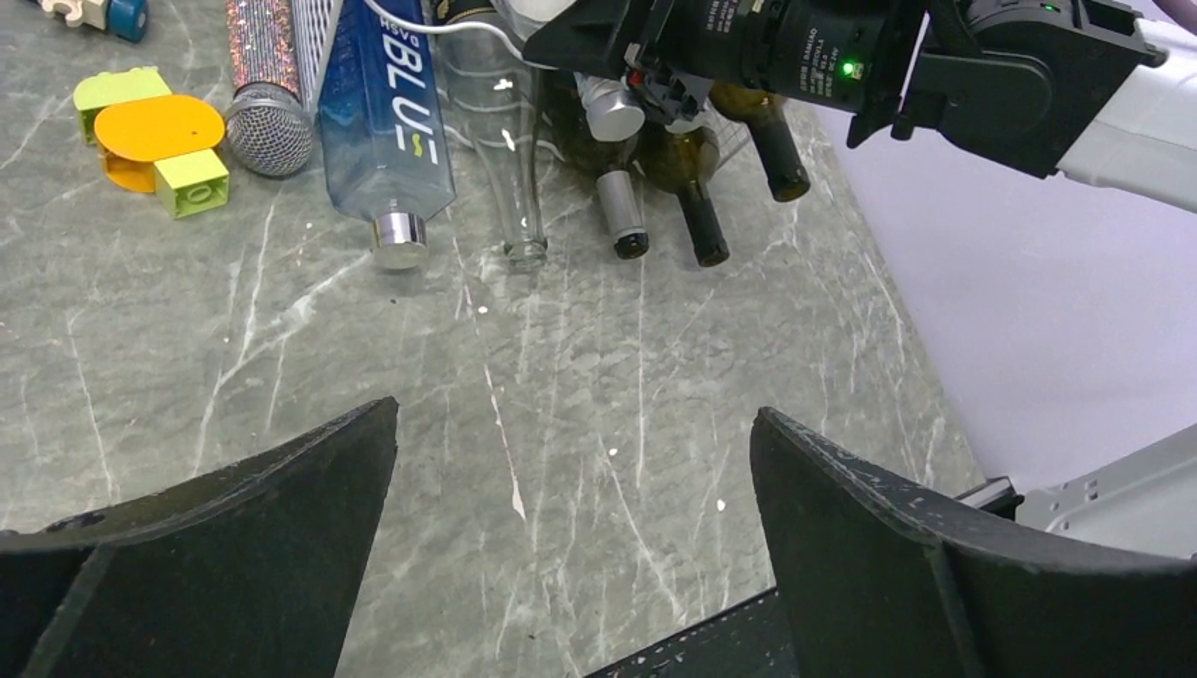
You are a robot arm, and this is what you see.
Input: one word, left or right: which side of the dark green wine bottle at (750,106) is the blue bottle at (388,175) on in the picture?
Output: left
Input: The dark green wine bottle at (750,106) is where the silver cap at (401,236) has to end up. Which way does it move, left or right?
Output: right
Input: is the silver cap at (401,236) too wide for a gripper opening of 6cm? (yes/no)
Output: no
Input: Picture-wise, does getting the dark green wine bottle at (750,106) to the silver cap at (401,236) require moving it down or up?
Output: down
